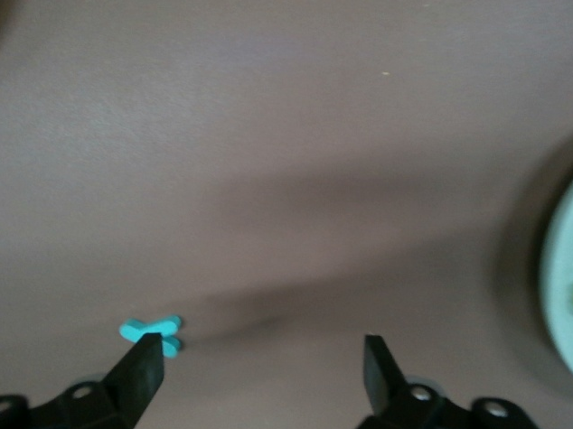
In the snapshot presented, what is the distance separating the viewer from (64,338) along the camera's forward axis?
0.21m

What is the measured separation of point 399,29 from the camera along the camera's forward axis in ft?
0.61

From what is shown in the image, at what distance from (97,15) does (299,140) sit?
12.3 cm

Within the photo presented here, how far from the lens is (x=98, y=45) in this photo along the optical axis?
0.18 meters

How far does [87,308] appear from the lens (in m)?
0.21

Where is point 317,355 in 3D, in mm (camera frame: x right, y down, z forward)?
(20, 89, 218)

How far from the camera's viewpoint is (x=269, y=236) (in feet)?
0.67

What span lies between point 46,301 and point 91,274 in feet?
0.11

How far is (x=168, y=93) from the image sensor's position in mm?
188

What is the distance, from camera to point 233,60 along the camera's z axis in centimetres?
18.6

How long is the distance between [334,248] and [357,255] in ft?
0.05

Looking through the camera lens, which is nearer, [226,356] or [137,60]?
[137,60]

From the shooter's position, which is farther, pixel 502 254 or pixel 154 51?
pixel 502 254

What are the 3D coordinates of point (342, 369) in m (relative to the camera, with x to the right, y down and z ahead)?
(0.035, 0.099, 0.221)

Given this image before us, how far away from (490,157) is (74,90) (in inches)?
9.20

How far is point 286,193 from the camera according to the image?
0.20 metres

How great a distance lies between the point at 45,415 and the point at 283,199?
13.8cm

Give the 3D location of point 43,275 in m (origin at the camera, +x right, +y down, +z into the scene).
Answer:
(-0.142, 0.036, 0.203)

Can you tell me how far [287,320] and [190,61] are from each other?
0.16 metres

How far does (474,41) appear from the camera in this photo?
7.43 inches
